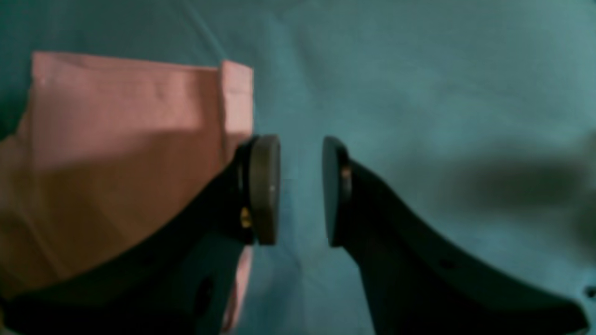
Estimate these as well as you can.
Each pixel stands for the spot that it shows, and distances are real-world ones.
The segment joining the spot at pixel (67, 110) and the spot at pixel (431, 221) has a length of 10 in.
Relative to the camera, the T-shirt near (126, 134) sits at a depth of 6 in.
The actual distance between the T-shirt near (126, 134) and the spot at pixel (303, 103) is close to 5 in.
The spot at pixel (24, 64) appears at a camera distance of 6 in.
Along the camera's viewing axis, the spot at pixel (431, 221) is 7 in out.
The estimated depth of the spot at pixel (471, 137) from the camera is 6 in.
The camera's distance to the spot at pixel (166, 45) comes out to 6 in.
